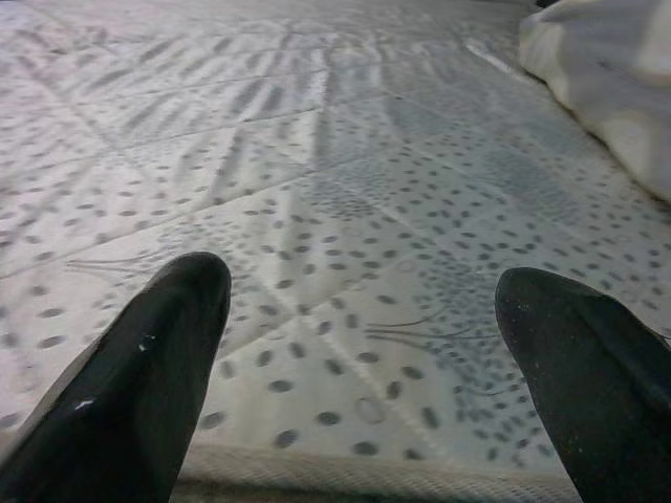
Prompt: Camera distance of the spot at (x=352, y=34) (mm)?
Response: 725 mm

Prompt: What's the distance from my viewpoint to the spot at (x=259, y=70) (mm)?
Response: 499 mm

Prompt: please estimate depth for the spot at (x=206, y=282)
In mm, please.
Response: 88 mm

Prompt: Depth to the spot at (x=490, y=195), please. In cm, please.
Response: 31.8 cm

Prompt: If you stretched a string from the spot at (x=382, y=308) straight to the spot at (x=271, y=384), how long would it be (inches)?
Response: 2.6 in

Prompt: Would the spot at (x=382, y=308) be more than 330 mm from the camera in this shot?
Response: No

